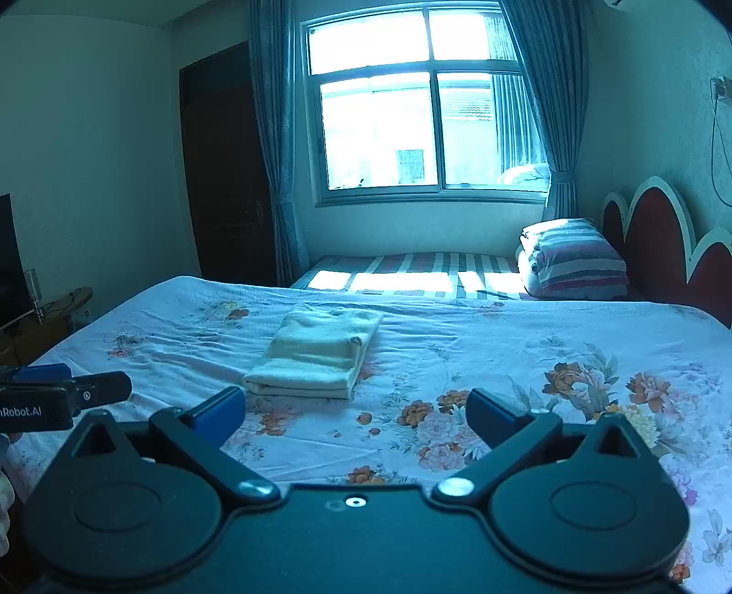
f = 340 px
Input: Estimate the real-world distance between the point at (311, 161) and the point at (357, 132).
Output: ~0.38 m.
Input: Can you tell how far the point at (294, 156) is from the camera?
Output: ~2.21 m.
Input: Where along the depth axis is the point at (344, 282), counting from the camera?
Output: ~1.89 m.
Input: Tell me the distance between the camera and the point at (311, 161).
Output: ~2.23 m.
Input: Work out how far the point at (306, 399) is from the camera's viewpoint.
Output: ~0.50 m.
Input: between the point at (574, 375) and the point at (357, 132) which is further from camera
Output: The point at (357, 132).
